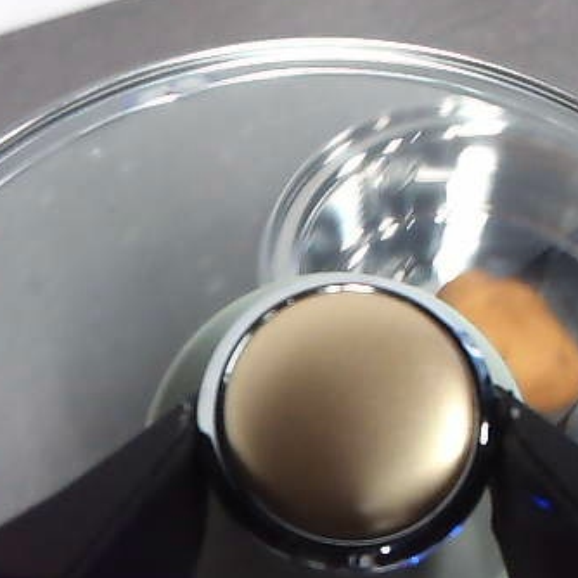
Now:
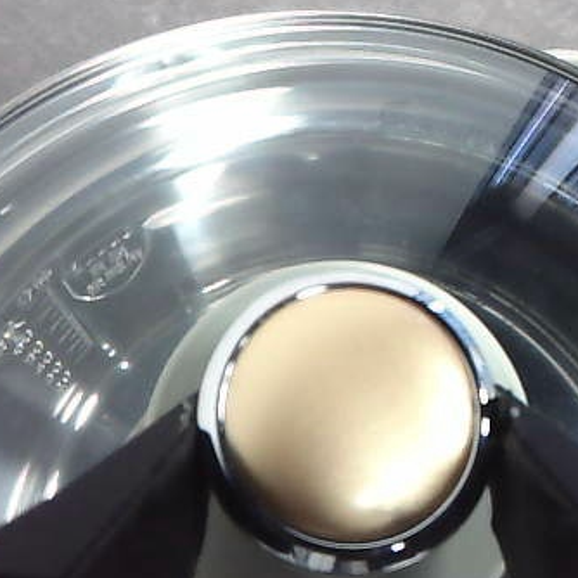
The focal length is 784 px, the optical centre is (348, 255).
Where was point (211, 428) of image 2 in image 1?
moved
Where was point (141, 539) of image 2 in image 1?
on the gripper
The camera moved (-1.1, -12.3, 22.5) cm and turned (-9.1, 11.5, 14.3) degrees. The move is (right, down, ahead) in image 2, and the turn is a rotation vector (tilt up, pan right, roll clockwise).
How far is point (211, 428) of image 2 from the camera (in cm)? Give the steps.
In image 1: it moved, so can't triangulate
Depth ≈ 11.2 cm
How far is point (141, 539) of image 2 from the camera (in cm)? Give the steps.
In image 1: it moves with the camera, so can't triangulate
Depth ≈ 10.1 cm
